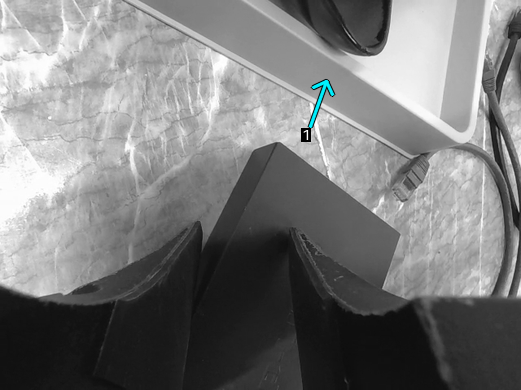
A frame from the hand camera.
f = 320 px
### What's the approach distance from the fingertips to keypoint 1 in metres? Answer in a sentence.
The approach-axis offset between the TCP and keypoint 1 is 0.077 m.

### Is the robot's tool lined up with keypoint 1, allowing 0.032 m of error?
No

